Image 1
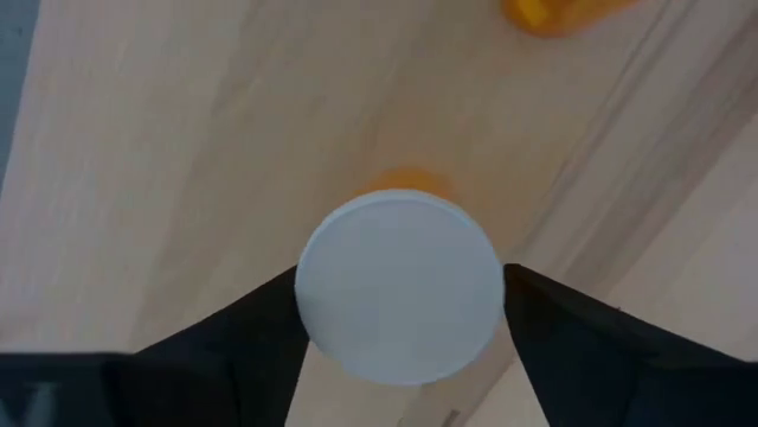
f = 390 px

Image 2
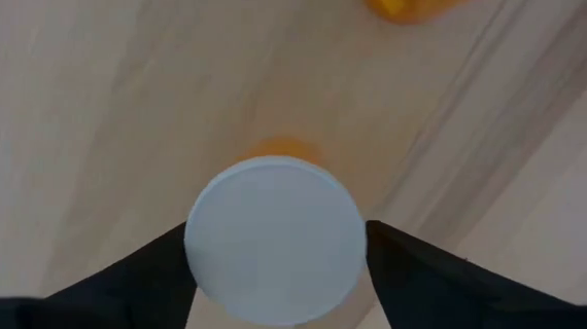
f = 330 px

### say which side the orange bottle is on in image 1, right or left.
Right

